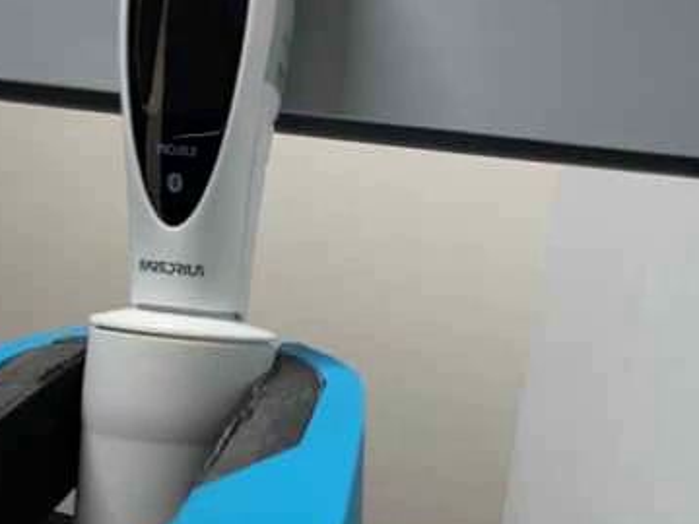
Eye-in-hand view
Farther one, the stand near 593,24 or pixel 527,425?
Pixel 527,425.
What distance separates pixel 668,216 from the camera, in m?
0.311 meters.
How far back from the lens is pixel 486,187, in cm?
82.8 centimeters.
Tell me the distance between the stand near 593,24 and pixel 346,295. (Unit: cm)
70.2 centimeters.
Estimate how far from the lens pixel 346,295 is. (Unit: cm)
87.7 centimeters.
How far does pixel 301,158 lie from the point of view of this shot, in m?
0.874 meters.
